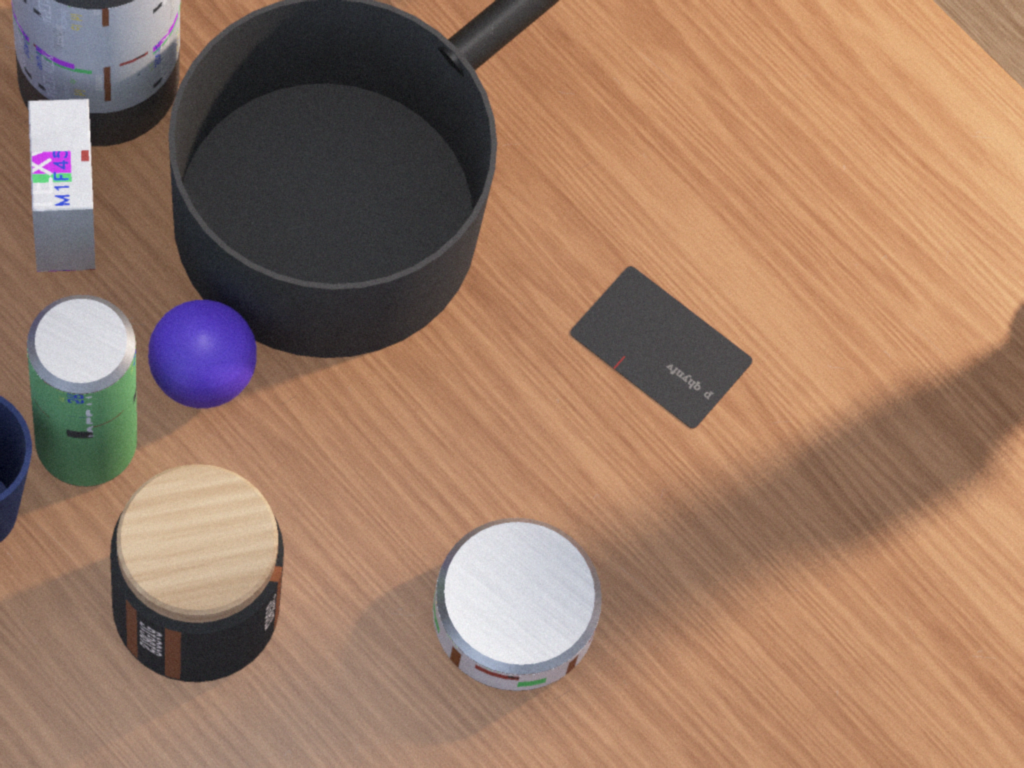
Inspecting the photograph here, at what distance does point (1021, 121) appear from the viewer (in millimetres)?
2080

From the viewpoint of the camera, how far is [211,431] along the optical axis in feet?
6.451

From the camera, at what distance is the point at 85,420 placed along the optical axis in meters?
1.860

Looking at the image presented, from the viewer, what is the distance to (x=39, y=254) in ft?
6.470

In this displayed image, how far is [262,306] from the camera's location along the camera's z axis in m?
1.940

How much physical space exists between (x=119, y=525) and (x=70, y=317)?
10.5cm

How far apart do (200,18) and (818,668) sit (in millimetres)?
495

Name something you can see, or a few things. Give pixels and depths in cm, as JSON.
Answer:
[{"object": "can", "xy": [516, 604], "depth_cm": 190.6}, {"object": "box", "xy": [61, 185], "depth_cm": 192.9}]

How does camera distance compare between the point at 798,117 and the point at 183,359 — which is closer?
the point at 183,359

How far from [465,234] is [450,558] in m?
0.167

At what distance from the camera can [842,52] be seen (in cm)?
208.7

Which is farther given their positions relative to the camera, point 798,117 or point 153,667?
point 798,117

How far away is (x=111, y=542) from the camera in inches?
72.85

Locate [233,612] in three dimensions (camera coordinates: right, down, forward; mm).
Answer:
(-136, 112, 1832)

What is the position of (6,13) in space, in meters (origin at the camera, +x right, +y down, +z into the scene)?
(-0.277, -0.203, 2.051)

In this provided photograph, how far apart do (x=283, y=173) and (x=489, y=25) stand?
0.484ft

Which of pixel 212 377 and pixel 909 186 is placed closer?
pixel 212 377

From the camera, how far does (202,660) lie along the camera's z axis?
1874mm
